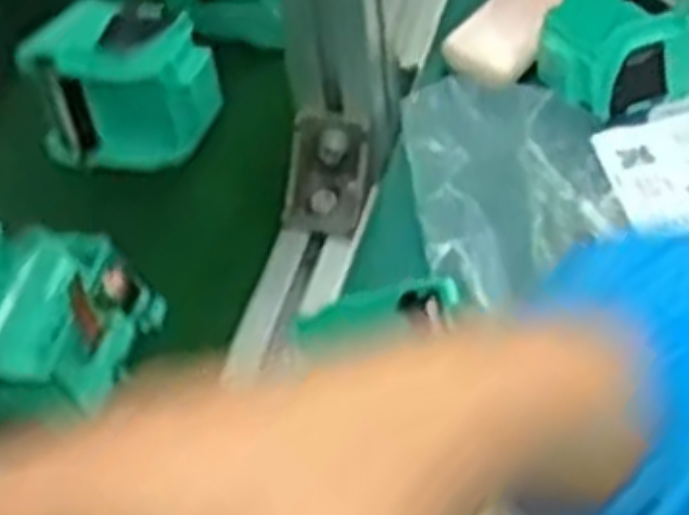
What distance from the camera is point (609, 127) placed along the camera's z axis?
0.643m

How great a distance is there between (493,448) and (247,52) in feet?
1.514

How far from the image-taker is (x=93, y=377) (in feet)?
1.954

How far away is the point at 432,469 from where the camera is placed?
0.330m

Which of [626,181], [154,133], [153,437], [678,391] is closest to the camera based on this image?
[153,437]

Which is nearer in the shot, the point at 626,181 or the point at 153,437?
the point at 153,437

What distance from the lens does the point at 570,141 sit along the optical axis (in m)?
0.638

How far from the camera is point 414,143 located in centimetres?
65.0

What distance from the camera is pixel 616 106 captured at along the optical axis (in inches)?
25.56

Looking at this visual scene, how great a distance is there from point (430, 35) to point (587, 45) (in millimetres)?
107

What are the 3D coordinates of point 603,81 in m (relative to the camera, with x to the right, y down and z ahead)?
(0.118, -0.080, 0.636)

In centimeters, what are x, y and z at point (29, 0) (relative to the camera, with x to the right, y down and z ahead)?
(-16.7, -13.7, 76.3)

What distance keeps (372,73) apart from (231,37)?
0.135 metres

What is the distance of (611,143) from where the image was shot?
632 mm

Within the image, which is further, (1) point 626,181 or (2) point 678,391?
(1) point 626,181

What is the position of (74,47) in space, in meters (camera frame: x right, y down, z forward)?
(-0.122, -0.096, 0.652)

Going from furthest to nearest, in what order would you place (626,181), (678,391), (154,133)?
(154,133) > (626,181) > (678,391)

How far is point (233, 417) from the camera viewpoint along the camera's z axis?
0.326m

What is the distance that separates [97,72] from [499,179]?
19.0cm

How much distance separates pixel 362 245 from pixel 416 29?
15.4cm

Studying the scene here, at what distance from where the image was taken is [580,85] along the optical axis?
2.121ft

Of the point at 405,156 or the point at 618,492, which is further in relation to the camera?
the point at 405,156

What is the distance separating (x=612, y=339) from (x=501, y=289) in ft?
0.765
